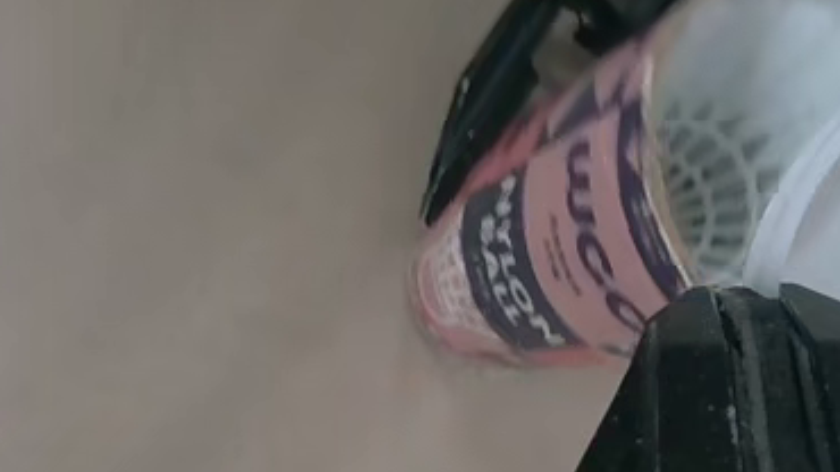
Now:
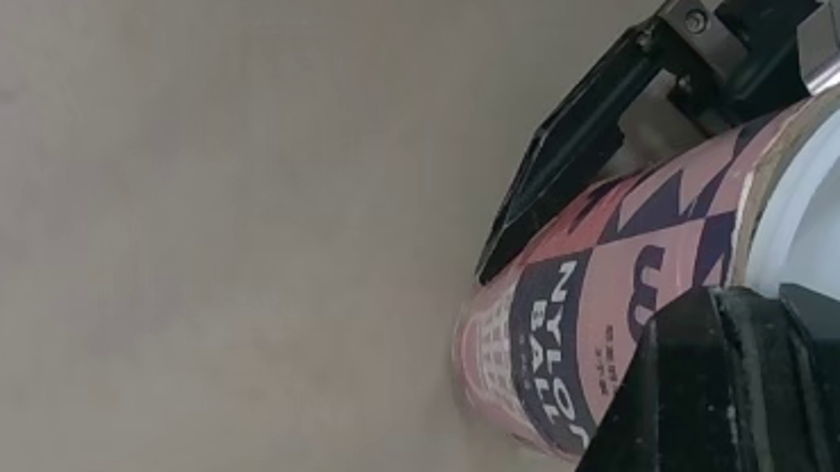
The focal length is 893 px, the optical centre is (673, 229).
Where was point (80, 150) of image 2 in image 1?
[30, 158]
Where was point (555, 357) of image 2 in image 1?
[509, 261]
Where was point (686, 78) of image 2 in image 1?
[587, 13]
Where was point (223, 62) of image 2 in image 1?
[150, 58]
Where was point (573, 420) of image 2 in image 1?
[532, 313]
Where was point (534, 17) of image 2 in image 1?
out of view
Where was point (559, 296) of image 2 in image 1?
[505, 209]
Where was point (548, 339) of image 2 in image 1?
[500, 247]
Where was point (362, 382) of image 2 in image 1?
[331, 333]
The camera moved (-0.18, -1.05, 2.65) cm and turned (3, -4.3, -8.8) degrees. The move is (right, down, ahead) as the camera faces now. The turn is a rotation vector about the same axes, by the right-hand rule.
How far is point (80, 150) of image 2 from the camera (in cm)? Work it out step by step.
Same point in image 1: (30, 158)
Lens distortion: too large to triangulate
Estimated depth ≈ 20.1 cm
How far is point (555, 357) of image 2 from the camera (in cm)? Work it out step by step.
Same point in image 1: (509, 261)
Lens distortion: small
Without the rotation = (509, 261) rotated by (-3, 4.3, 8.8) degrees = (570, 287)
Parallax in y = 287 − 357 = -70 px
Pixels from centre = 287 − 229 = 58 px
Depth = (focal length × move down − pixels from centre × move ahead) ÷ parallax = (893 × (-1.05) − 58 × 2.65) ÷ (-70) = (-937.65 − 153.7) ÷ (-70) = -1091.35 ÷ (-70) = 15.6 cm
